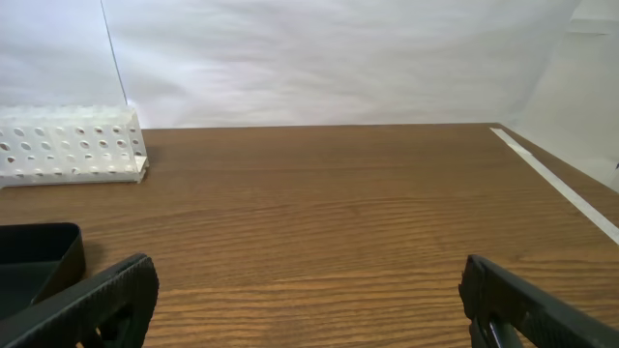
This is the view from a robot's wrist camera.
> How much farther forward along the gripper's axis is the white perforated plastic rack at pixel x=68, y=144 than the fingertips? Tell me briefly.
10.6 inches forward.
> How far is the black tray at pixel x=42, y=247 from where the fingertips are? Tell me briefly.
approx 13.1 inches
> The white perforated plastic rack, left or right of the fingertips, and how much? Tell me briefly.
Something like 12.9 inches to the left.
